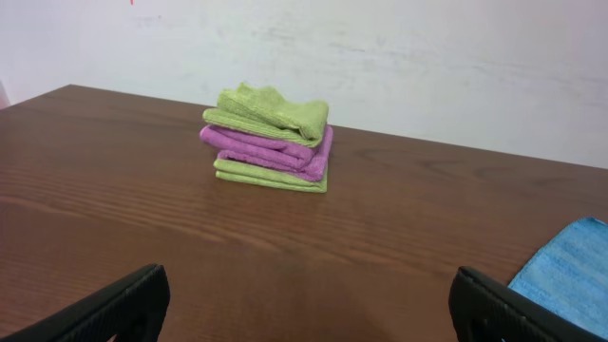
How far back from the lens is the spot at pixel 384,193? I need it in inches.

17.4 inches.

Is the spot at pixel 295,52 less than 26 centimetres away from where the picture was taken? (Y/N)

N.

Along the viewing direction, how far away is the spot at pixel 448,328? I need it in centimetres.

27.3 centimetres.

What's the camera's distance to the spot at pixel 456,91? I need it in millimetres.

598 millimetres.

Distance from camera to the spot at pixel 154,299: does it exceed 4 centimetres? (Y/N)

Y.

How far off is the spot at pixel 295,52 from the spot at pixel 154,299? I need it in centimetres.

59.0 centimetres.

